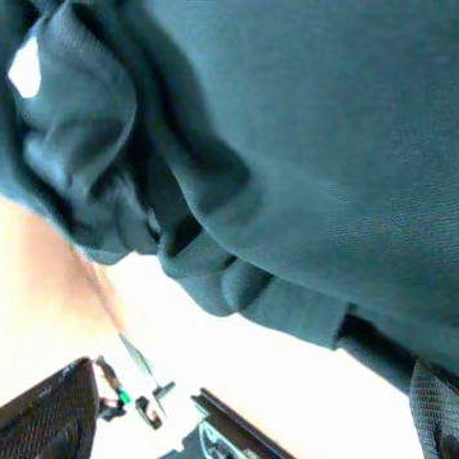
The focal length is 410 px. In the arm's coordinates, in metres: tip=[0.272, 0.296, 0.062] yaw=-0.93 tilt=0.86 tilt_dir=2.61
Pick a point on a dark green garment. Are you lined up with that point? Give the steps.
Dark green garment: at (193, 152)
Going straight down, the gripper lands at: (400, 261)
Offset right in the image ~ -0.083 m
Offset up in the image ~ 0.007 m
Image right, in the arm's axes = (cos(yaw), sin(yaw)) = (cos(-0.93), sin(-0.93)) = (0.598, -0.802)
Image up, in the arm's axes = (-sin(yaw), cos(yaw)) = (0.802, 0.598)
Move = offset right * image right + offset up * image up = -0.083 * (0.598, -0.802) + 0.007 * (0.802, 0.598) = (-0.044, 0.071) m
New position = tip + move = (0.272, 0.296) + (-0.044, 0.071) = (0.228, 0.367) m
Distance to move = sqrt((-0.044)**2 + 0.071**2) = 0.084 m
Lined up (within 0.02 m)? 0.084 >= 0.02, so no
